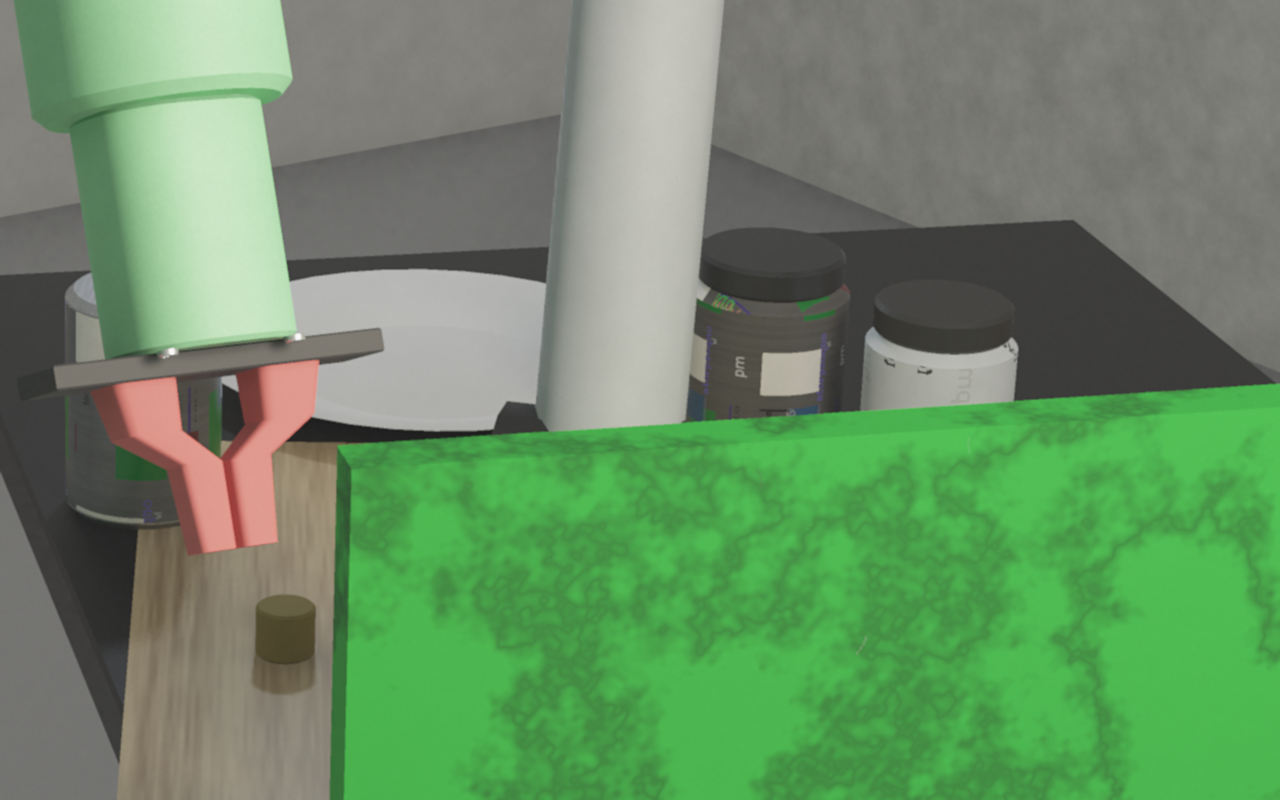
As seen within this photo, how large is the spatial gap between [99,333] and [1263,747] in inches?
28.16

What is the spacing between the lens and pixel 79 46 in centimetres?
94.4

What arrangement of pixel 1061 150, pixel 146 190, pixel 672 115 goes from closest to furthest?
pixel 146 190 → pixel 672 115 → pixel 1061 150

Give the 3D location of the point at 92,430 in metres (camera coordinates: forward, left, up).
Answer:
(1.900, 0.258, -0.014)

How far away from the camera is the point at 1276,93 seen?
4.581 metres

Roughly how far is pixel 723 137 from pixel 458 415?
333.3 cm

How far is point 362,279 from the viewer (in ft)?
7.279

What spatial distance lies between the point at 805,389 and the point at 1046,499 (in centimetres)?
58.9

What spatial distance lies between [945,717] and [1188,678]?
0.281ft

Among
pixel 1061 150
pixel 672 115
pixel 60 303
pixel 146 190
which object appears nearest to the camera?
pixel 146 190

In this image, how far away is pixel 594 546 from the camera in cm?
125.3

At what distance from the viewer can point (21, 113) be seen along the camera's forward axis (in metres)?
4.942

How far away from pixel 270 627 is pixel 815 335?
29.3 cm

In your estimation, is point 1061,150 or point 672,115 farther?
point 1061,150

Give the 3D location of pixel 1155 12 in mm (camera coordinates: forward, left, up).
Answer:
(4706, -601, 452)

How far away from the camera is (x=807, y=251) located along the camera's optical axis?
6.203 feet

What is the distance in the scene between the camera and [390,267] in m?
2.293

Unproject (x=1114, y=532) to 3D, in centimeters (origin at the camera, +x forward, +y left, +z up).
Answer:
(130.7, -15.4, -4.3)

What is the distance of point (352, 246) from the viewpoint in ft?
16.164

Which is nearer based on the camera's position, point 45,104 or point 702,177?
point 45,104

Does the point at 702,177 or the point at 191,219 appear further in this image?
the point at 702,177

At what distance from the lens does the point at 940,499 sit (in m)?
1.283
